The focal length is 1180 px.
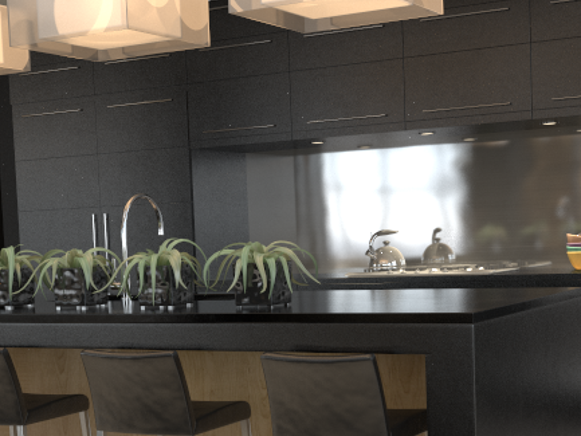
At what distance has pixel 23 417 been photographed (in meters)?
4.03

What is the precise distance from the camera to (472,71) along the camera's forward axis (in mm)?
6558

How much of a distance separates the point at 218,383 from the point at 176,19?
136 centimetres

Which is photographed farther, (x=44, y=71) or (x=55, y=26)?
(x=44, y=71)

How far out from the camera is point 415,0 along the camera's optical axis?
4.02 metres

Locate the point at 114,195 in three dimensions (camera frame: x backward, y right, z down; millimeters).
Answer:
(-7688, -1141, -145)

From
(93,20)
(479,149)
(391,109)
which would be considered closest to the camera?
(93,20)

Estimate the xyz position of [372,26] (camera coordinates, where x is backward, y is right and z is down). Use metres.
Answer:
(-6.81, 0.45, -1.06)

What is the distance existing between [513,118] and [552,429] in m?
2.79

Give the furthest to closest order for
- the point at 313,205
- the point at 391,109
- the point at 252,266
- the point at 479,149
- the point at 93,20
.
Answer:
1. the point at 313,205
2. the point at 479,149
3. the point at 391,109
4. the point at 93,20
5. the point at 252,266

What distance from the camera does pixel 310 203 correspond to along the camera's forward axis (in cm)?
780

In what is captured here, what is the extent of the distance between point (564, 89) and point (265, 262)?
9.72 feet

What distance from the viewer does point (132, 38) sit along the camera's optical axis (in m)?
4.59

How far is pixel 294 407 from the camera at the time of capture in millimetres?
3486

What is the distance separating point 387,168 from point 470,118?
3.51ft

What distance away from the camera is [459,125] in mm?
6594

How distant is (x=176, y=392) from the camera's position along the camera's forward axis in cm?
369

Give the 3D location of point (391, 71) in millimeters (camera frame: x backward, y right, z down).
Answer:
(-6781, 558, -808)

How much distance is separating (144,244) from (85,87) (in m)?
1.11

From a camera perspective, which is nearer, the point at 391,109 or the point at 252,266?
the point at 252,266

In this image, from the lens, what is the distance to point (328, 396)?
11.2 ft

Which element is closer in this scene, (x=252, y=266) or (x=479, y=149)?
(x=252, y=266)

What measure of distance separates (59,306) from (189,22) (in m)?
1.19
